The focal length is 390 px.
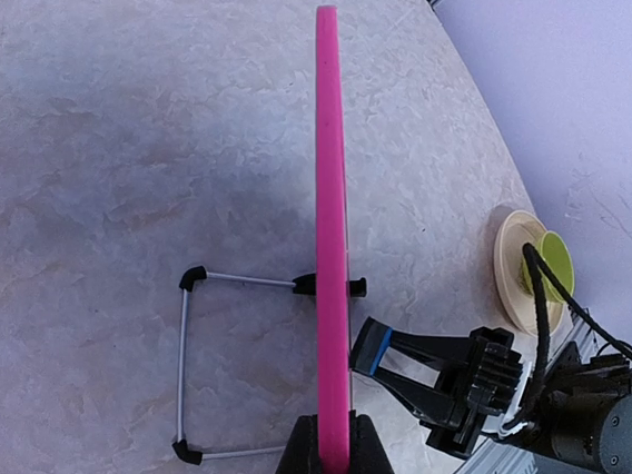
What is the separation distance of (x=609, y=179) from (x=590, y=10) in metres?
0.309

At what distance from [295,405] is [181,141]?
256mm

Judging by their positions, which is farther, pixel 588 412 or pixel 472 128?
pixel 472 128

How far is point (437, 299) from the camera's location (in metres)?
0.443

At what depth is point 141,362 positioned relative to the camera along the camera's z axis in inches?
10.64

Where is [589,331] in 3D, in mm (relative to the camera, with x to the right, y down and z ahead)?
(553, 192, 649)

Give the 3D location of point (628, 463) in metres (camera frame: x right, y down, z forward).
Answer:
(0.202, 0.148, 0.168)

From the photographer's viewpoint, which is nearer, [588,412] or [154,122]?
[588,412]

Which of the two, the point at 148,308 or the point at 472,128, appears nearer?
the point at 148,308

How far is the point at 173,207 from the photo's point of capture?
1.042ft

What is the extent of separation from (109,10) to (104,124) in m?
0.146

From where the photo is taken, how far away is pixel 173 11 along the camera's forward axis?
0.368 m

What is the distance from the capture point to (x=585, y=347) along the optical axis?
625 millimetres

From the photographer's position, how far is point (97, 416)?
0.788ft

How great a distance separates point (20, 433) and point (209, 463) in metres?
0.151

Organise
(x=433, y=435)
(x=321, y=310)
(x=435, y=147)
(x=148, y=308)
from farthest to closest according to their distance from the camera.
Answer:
(x=435, y=147) → (x=148, y=308) → (x=433, y=435) → (x=321, y=310)

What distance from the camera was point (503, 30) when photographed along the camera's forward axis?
639mm

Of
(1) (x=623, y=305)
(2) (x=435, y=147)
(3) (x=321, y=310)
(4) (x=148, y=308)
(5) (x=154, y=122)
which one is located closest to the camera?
(3) (x=321, y=310)

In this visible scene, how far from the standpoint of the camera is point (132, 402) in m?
0.258

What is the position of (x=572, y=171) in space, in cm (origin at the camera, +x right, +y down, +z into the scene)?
(48.1, -12.3, 62.3)

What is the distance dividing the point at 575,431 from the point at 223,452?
0.267m

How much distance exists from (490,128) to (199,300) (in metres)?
0.572

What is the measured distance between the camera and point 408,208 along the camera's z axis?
0.460m
